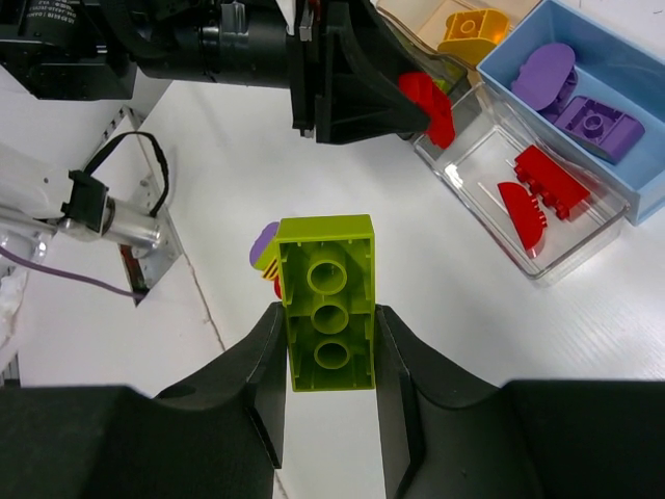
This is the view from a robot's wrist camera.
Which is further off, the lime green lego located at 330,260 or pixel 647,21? pixel 647,21
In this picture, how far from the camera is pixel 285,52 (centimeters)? about 25.5 centimeters
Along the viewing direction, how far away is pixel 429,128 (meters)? about 0.318 meters
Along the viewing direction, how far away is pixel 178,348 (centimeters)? about 57.2 centimeters
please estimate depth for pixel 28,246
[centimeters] about 88.8 centimeters
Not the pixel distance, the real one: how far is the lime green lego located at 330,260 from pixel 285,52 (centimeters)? about 18.2 centimeters
